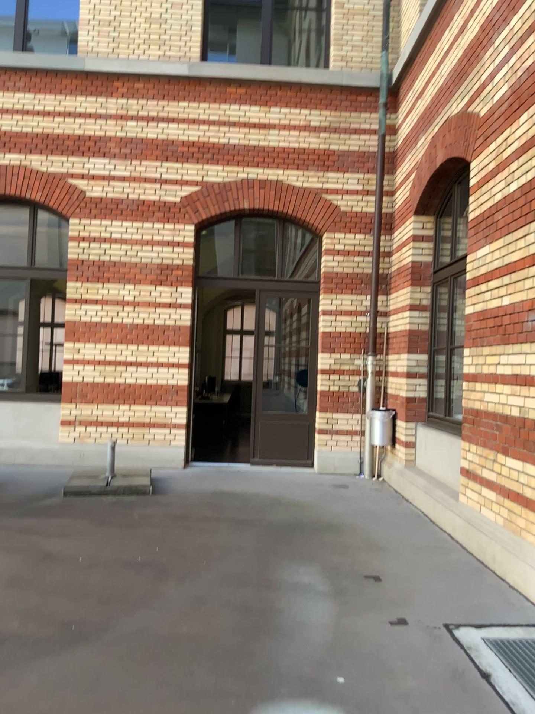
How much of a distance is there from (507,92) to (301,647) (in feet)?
12.9

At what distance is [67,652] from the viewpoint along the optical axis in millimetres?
2785

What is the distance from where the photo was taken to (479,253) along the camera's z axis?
4.65 metres

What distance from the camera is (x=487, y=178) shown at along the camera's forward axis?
14.8 ft

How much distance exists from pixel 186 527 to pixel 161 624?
177cm

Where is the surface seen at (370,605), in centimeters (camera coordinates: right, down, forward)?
(59, 144, 341)

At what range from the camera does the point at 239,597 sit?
11.5ft

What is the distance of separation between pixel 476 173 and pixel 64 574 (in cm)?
417

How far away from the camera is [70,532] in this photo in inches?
181

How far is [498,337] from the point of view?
14.1 feet

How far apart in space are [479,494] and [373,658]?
6.89ft

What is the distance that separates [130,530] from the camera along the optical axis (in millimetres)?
4746

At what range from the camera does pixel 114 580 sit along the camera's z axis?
146 inches

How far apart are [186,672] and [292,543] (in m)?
1.96

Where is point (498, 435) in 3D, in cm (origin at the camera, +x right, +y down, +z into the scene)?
(164, 57, 423)

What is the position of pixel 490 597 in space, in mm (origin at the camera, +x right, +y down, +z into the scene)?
(1325, 1444, 3533)

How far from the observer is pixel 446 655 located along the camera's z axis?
2828 millimetres
